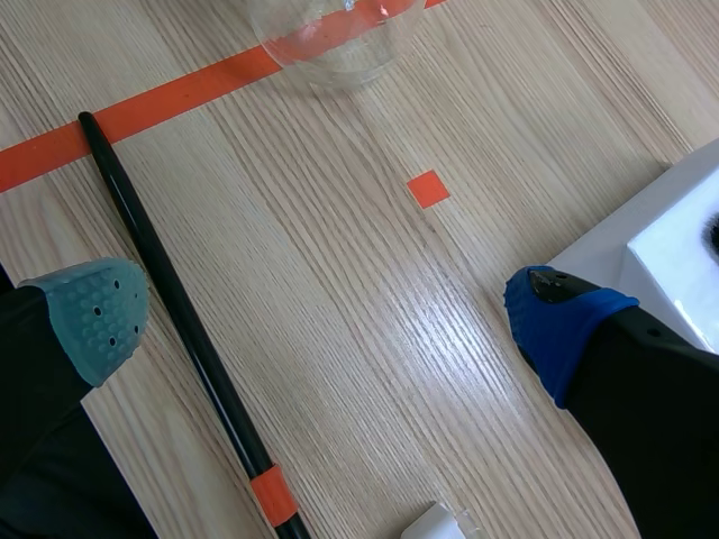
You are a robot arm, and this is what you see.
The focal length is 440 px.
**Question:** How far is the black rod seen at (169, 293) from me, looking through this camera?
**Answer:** 21.2 cm or so.

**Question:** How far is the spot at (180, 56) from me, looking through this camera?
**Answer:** 24.5 cm or so.

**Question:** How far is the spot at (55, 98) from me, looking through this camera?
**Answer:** 22.7 cm or so.

